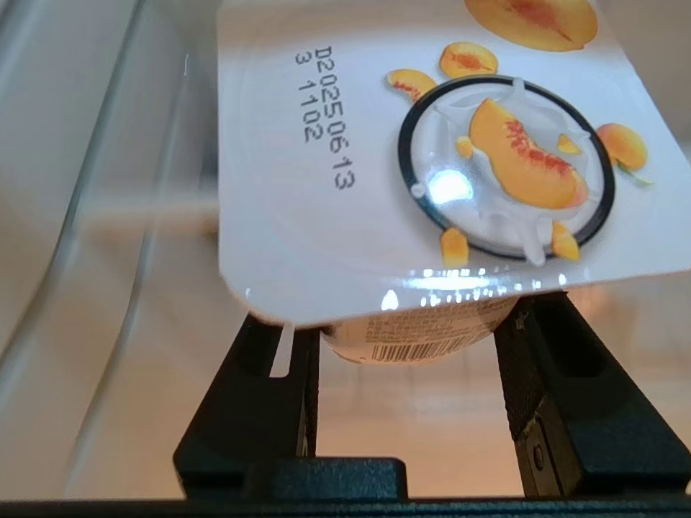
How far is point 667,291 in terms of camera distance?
0.861ft

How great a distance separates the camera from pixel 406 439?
0.810ft

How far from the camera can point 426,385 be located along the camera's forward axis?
258mm

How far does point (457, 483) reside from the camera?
0.237 meters

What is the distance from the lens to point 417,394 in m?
0.255

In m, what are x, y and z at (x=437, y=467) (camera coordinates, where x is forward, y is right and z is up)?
(0.241, 0.048, -0.109)

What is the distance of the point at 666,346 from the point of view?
24.8 centimetres

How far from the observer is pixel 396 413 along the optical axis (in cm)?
25.2

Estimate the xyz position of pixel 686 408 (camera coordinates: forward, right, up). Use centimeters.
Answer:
(23.5, 17.8, -7.8)

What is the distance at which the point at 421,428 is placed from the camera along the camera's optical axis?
0.248 metres

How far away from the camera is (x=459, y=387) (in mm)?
254
